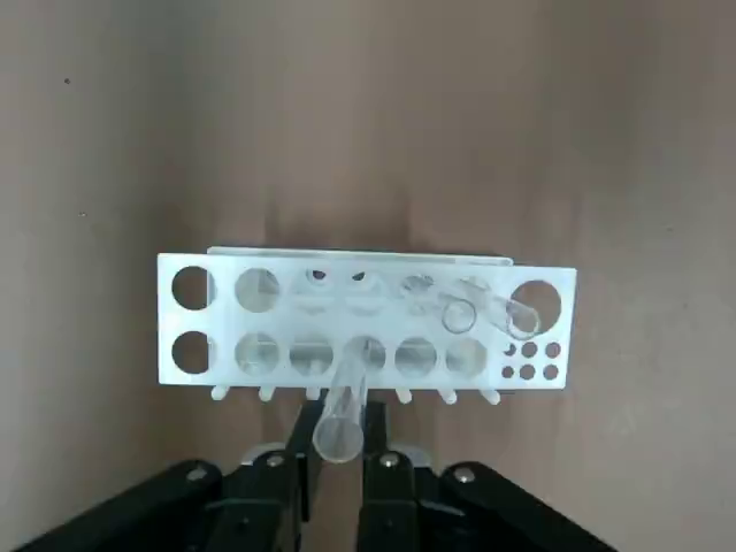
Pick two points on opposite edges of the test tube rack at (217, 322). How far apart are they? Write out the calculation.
Actual size ≈ 21.8 cm
Opposite edges: (157, 319), (570, 327)
Size in the image = √((570 - 157)² + (327 - 319)²) = 413 px
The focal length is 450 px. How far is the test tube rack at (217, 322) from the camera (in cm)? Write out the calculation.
Distance from the camera = focal length · actual size / size in the image = 450 · 21.8 / 413 = 23.8 cm
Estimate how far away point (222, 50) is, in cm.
30.3
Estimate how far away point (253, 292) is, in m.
0.236
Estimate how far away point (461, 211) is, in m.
0.328
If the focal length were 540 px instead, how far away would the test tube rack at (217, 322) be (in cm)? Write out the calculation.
Distance from the camera = focal length · actual size / size in the image = 540 · 21.8 / 413 = 28.5 cm
